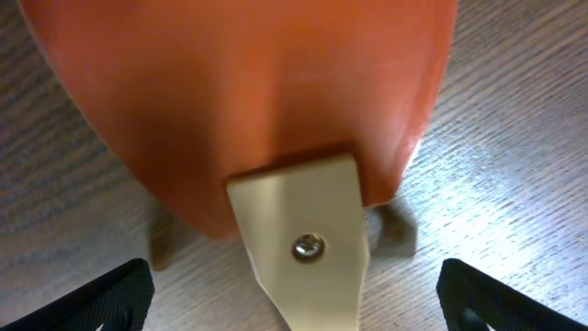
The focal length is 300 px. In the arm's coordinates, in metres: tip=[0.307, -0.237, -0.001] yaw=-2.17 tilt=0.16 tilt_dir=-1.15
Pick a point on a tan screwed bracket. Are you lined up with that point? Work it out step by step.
Tan screwed bracket: at (297, 201)
Spot straight below the gripper: (290, 273)
Gap right in the image ≈ 0.001 m
Gap up in the image ≈ 0.029 m
Image right, in the arm's axes = (cos(yaw), sin(yaw)) = (cos(-2.17), sin(-2.17)) = (-0.564, -0.826)
Image up, in the arm's axes = (-sin(yaw), cos(yaw)) = (0.826, -0.564)
Move = gap right × image right + gap up × image up = 0.001 × (-0.564, -0.826) + 0.029 × (0.826, -0.564) = (0.023, -0.017) m
Goal = tip + move = (0.307, -0.237) + (0.023, -0.017) = (0.330, -0.254) m
Distance to move = √(0.023² + (-0.017)²) = 0.029 m
Lined up (within 0.02 m)? 0.029 ≥ 0.02, so no
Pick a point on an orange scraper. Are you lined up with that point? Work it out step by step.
Orange scraper: at (255, 100)
Spot straight below the gripper: (290, 273)
Gap right in the image ≈ -0.009 m
Gap up in the image ≈ 0.054 m
Image right, in the arm's axes = (cos(yaw), sin(yaw)) = (cos(-2.17), sin(-2.17)) = (-0.564, -0.826)
Image up, in the arm's axes = (-sin(yaw), cos(yaw)) = (0.826, -0.564)
Move = gap right × image right + gap up × image up = -0.009 × (-0.564, -0.826) + 0.054 × (0.826, -0.564) = (0.050, -0.023) m
Goal = tip + move = (0.307, -0.237) + (0.050, -0.023) = (0.357, -0.260) m
Distance to move = √(0.050² + (-0.023)²) = 0.055 m
Lined up (within 0.02 m)? 0.055 ≥ 0.02, so no
